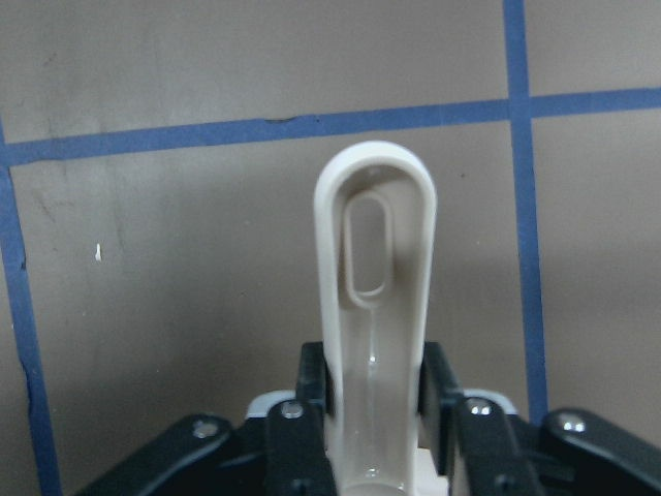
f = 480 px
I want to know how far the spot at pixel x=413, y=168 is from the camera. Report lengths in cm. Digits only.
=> 13.3
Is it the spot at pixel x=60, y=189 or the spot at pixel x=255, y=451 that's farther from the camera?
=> spot at pixel x=60, y=189
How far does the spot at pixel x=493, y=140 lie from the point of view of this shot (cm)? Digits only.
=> 22.4
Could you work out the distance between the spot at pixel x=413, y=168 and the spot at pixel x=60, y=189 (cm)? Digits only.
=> 17.0
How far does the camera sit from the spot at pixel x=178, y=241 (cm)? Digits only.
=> 22.2
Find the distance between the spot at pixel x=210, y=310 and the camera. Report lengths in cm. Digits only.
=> 22.6
